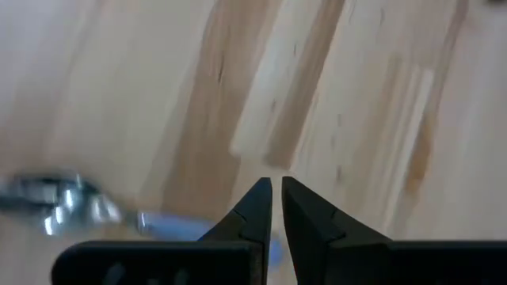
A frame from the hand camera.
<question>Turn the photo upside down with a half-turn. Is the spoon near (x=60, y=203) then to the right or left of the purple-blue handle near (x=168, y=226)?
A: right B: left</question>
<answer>A</answer>
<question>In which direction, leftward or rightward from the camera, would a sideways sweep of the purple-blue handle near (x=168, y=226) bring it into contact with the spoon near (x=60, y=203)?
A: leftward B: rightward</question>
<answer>A</answer>
